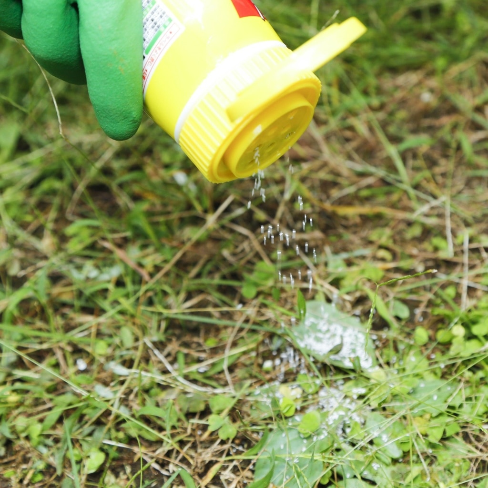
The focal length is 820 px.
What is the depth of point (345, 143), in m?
0.62
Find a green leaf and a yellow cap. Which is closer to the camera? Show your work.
Green leaf: pixel (153, 411), depth: about 47.2 cm
Yellow cap: pixel (260, 106), depth: about 39.2 cm
Depths: 39.2 < 47.2
Closer: yellow cap
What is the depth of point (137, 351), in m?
0.51
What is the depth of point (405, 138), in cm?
62.3
